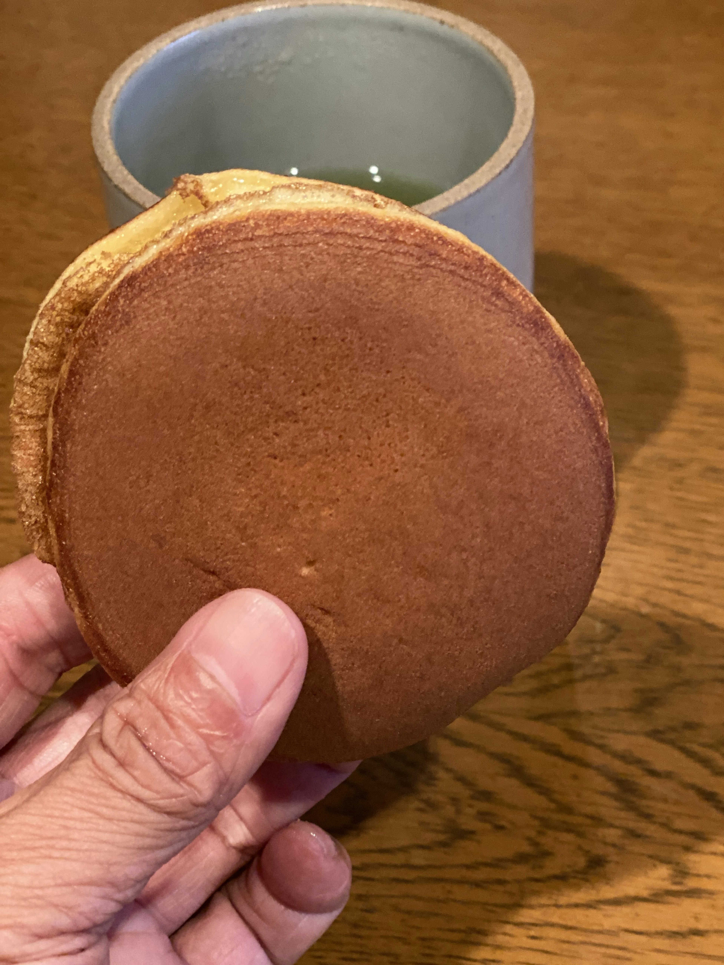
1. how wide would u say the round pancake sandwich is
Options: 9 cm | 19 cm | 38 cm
9 cm
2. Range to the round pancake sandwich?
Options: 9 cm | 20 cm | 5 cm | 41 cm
20 cm
